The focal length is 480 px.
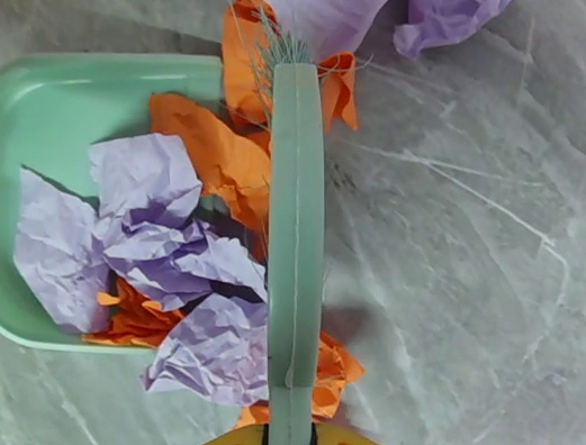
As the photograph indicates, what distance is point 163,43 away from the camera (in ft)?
0.70

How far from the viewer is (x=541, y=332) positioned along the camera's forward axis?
0.767ft

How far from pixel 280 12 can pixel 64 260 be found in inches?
6.28

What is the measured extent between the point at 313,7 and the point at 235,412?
21.2 cm

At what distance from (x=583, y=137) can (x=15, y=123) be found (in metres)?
0.30

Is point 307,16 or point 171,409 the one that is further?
point 171,409

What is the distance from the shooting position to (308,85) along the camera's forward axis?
0.276 feet

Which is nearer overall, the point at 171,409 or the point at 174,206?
the point at 174,206

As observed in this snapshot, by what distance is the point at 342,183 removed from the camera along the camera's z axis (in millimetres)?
223

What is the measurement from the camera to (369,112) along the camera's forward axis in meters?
0.22

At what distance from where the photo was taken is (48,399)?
10.07 inches

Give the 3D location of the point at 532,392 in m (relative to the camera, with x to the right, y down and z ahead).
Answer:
(0.142, 0.102, 0.241)

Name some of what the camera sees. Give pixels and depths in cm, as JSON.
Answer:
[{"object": "grey marble-patterned table", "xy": [521, 200], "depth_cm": 22.1}, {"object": "slim mint-green plastic brush", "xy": [297, 200], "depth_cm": 7.6}]

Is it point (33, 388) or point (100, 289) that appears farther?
point (33, 388)

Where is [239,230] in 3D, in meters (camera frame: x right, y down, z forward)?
(-0.025, 0.004, 0.219)

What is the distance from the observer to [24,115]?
21.6 cm

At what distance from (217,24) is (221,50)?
1.3cm

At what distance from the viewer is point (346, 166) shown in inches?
8.73
